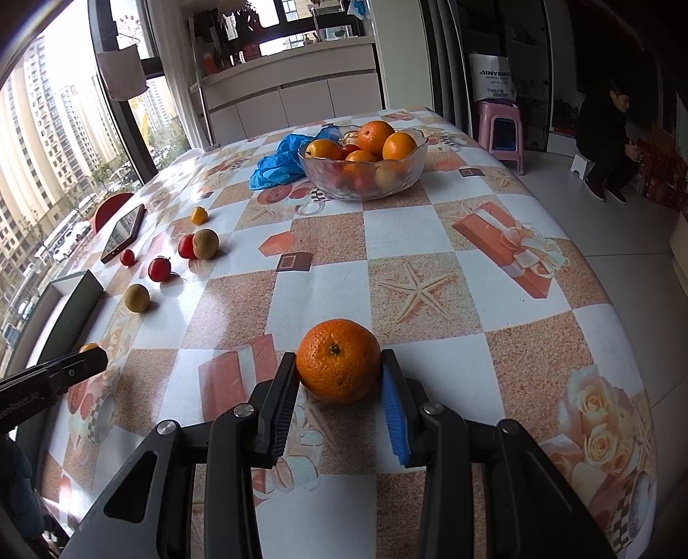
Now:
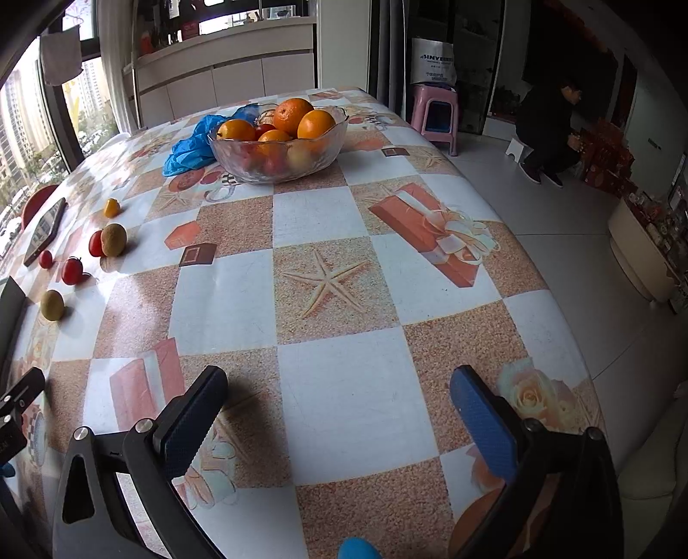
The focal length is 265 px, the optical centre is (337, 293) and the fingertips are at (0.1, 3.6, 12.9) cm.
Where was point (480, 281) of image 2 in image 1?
[553, 293]
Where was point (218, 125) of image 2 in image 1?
[304, 144]
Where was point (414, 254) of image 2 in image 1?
[495, 268]
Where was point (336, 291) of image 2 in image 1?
[427, 300]
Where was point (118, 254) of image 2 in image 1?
[210, 257]
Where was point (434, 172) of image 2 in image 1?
[508, 191]
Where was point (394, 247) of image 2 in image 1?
[476, 261]
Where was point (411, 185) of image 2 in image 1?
[489, 203]
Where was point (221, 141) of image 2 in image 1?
[312, 159]
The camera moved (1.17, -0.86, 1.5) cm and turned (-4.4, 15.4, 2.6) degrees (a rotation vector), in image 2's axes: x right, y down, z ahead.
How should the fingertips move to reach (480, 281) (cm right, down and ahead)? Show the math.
Match in image 1: (553, 293)
Lens distortion: too large to triangulate
Estimated depth: about 14.3 cm
Right of the camera: about 8.6 cm
Down from the camera: about -0.8 cm
From the fingertips = (right, down, depth) - fingertips = (8.6, -0.8, 14.3) - (0.1, 3.6, 12.9) = (8.5, -4.4, 1.4) cm
Between the fingers? no
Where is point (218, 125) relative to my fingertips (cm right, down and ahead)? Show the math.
Match in image 1: (304, 144)
Lens distortion: too large to triangulate
Estimated depth: about 20.0 cm
Right of the camera: about -11.6 cm
Down from the camera: about -16.4 cm
From the fingertips = (right, down, depth) - fingertips = (-11.6, -16.4, 20.0) - (0.1, 3.6, 12.9) = (-11.7, -20.0, 7.1) cm
Between the fingers? no
